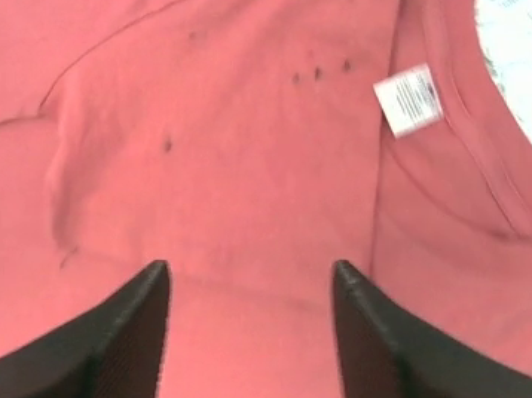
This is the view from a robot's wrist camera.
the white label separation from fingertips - 18 centimetres
